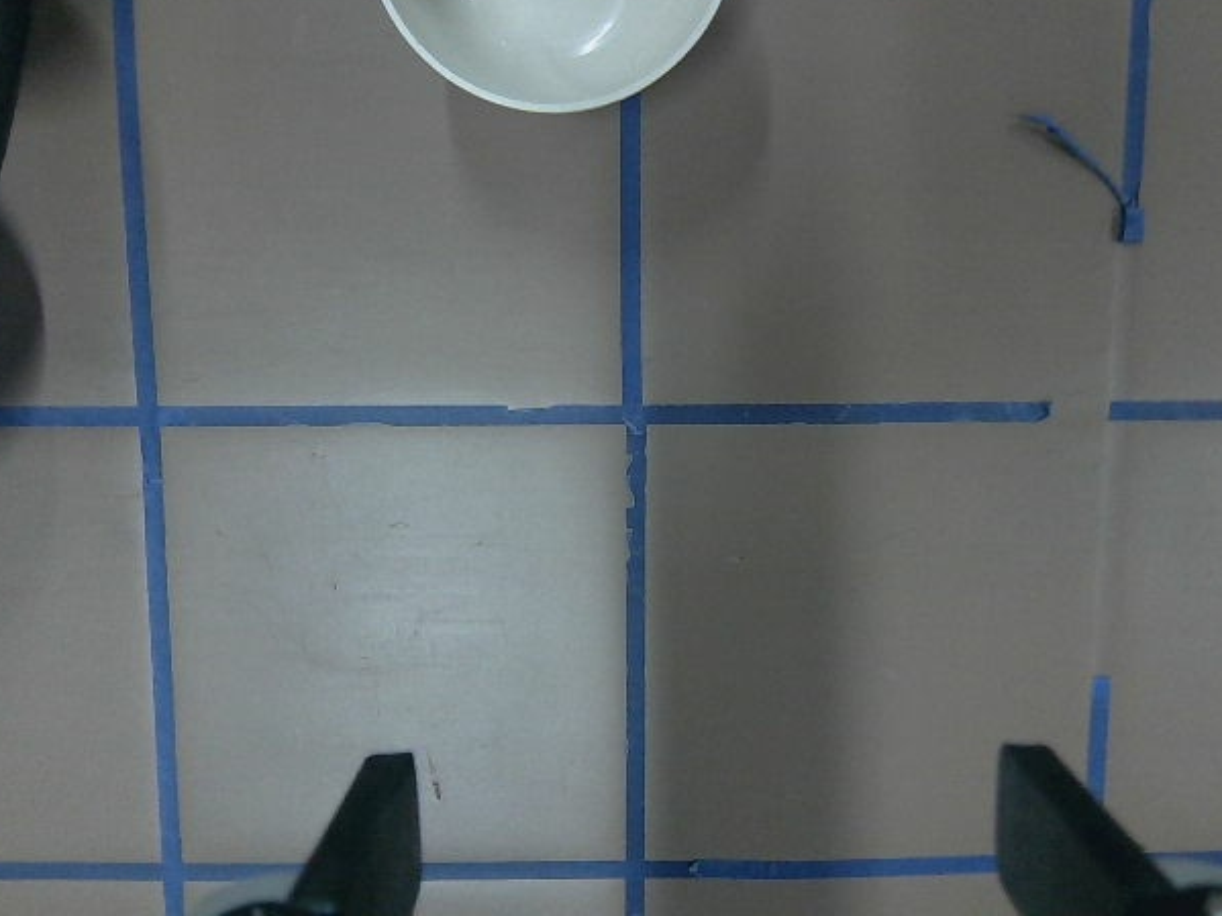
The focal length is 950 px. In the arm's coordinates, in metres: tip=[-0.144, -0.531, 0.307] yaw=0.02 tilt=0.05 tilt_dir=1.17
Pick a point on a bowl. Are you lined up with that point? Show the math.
Bowl: at (537, 23)
Spot straight below the gripper: (644, 505)
Offset right in the image ≈ -0.046 m
Offset up in the image ≈ 0.227 m
Image right, in the arm's axes = (cos(yaw), sin(yaw)) = (cos(0.02), sin(0.02)) = (1.000, 0.020)
Image up, in the arm's axes = (-sin(yaw), cos(yaw)) = (-0.020, 1.000)
Move = offset right × image right + offset up × image up = -0.046 × (1.000, 0.020) + 0.227 × (-0.020, 1.000) = (-0.051, 0.226) m
Goal = tip + move = (-0.144, -0.531) + (-0.051, 0.226) = (-0.195, -0.305) m
Length of the move = √((-0.051)² + 0.226²) = 0.232 m
Lined up (within 0.02 m)? 0.232 ≥ 0.02, so no
